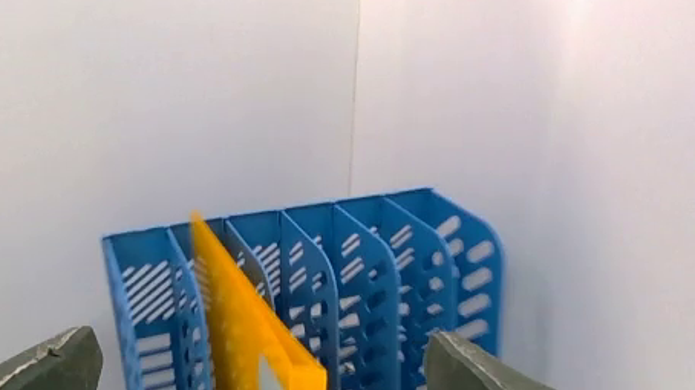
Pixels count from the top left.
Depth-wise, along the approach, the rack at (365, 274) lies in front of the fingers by 25 centimetres.
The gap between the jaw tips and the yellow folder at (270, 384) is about 21 centimetres.
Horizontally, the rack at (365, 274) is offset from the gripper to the right.
